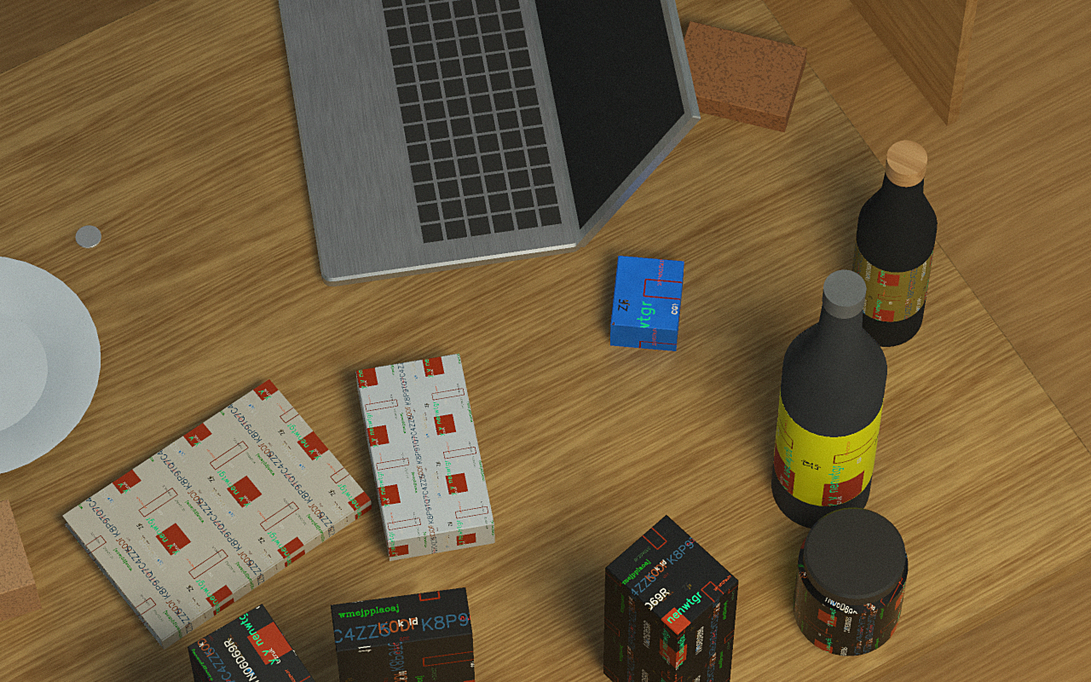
Query: In this picture, how far from the camera is the spot at 1027,343? Roughly is fine. Use a full sentence.
Result: The spot at 1027,343 sits 3.8 m from the camera.
Query: In this picture, how far from the camera is the spot at 479,14? Roughly is fine. Use a full sentence.
Result: The spot at 479,14 sits 3.2 m from the camera.
Query: In this picture, how far from the camera is the bottle at 896,248? Roughly is fine. Use a full sentence.
Result: The bottle at 896,248 sits 2.9 m from the camera.
Query: In this picture, how far from the camera is the spot at 516,637? Roughly is fine. Use a full sentence.
Result: The spot at 516,637 sits 2.9 m from the camera.
Query: In this picture, how far from the camera is the box at 424,457? Roughly is fine. Use a full sentence.
Result: The box at 424,457 sits 3.0 m from the camera.
Query: In this picture, how far from the camera is the spot at 371,588? Roughly is fine. Use a full sentence.
Result: The spot at 371,588 sits 2.9 m from the camera.
